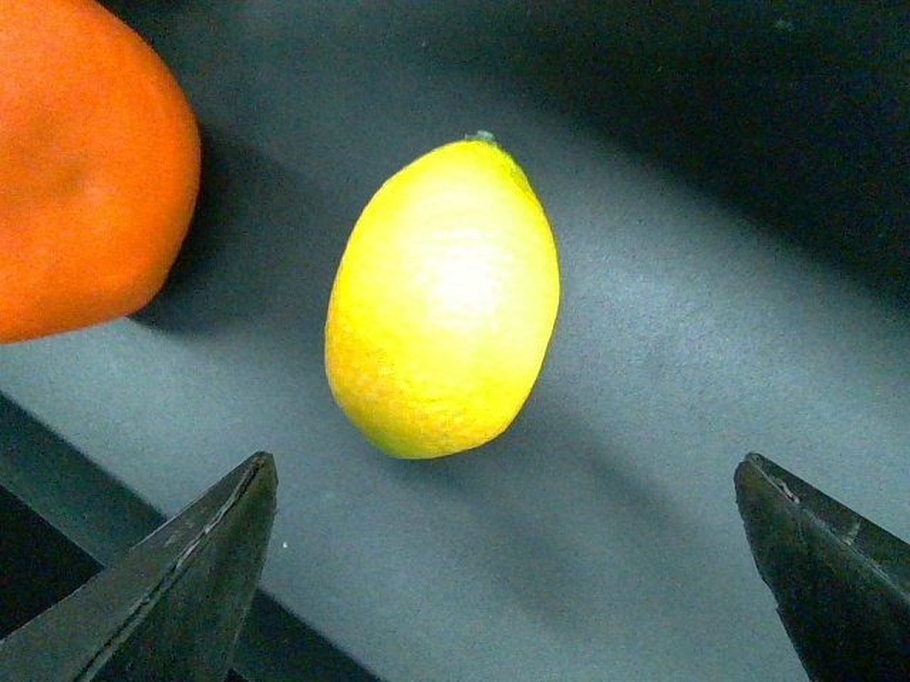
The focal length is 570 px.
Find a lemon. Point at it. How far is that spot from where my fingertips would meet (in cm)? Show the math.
Where the fingertips would meet: pixel (499, 474), depth: about 10.0 cm
Lemon: pixel (442, 299), depth: about 12.4 cm
Forward = object depth - fingertip depth = 12.4 - 10.0 = 2.4 cm
Right of the fingertips: about -1.1 cm
Down from the fingertips: about -3.3 cm
Total distance = sqrt(forward^2 + right^2 + down^2) = sqrt(2.4^2 + (-1.1)^2 + (-3.3)^2) = 4.2 cm
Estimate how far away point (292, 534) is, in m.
0.18
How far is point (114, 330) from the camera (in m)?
0.19
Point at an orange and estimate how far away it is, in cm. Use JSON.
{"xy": [73, 171], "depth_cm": 12.6}
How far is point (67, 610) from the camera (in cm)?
6.3
